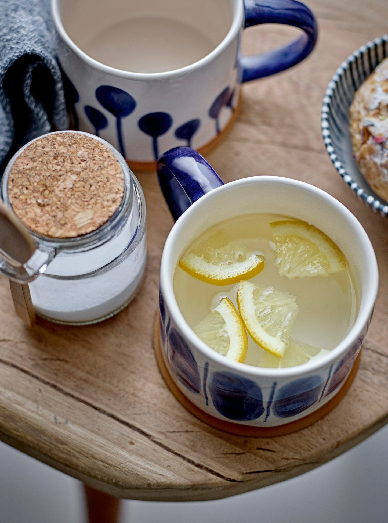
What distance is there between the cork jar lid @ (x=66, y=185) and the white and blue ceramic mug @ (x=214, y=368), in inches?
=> Looks like 4.3 inches.
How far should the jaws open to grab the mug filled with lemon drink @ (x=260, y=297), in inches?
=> Somewhere near 4.2 inches.
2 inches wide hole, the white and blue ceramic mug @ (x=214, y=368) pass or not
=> Nope.
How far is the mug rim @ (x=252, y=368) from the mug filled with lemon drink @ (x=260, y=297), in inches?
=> ~2.5 inches
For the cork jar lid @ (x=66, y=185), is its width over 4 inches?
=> Nope.
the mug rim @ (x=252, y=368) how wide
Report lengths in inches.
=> My estimate is 3.7 inches.
